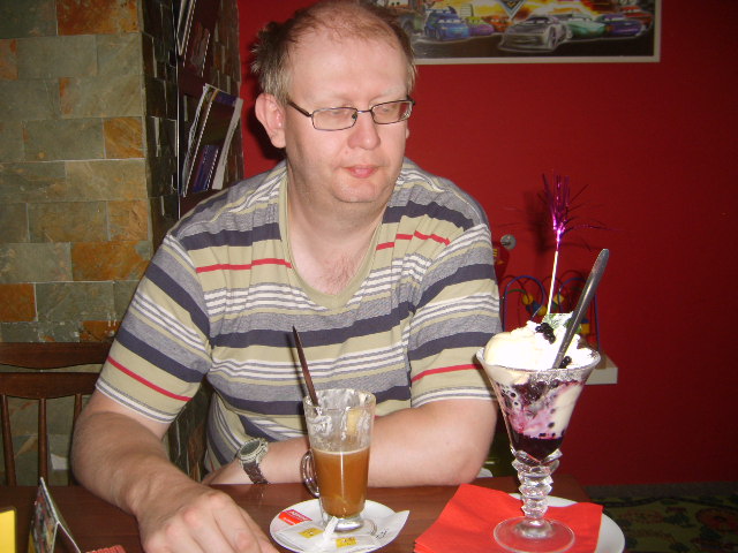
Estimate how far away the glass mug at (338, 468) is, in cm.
80.2
